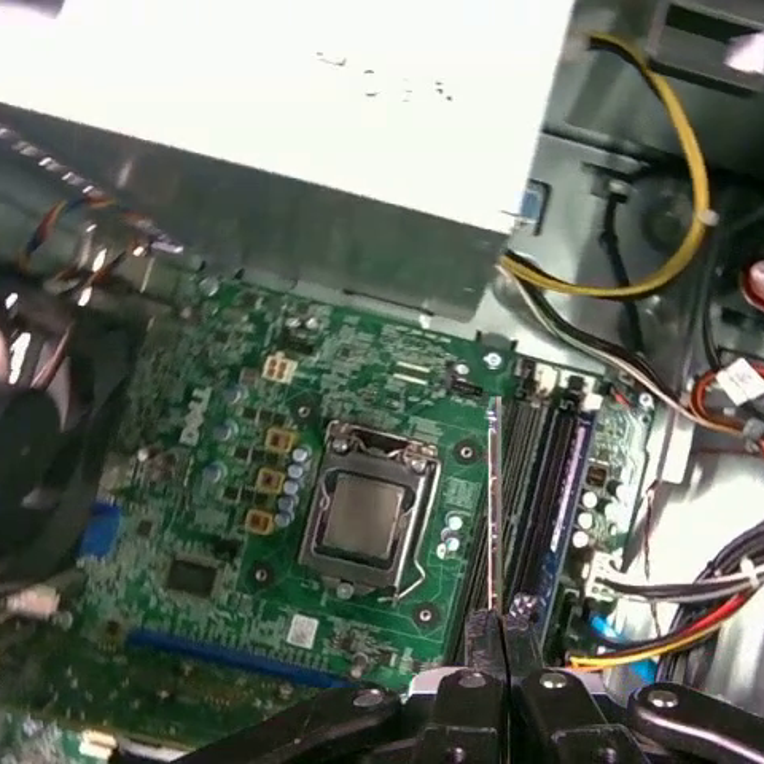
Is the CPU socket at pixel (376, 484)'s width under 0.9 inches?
no
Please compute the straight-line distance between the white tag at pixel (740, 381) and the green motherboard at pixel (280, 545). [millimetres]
202
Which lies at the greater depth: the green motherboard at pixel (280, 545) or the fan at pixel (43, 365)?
green motherboard
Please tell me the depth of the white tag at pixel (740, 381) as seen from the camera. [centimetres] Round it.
22
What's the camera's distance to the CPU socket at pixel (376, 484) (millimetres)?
278
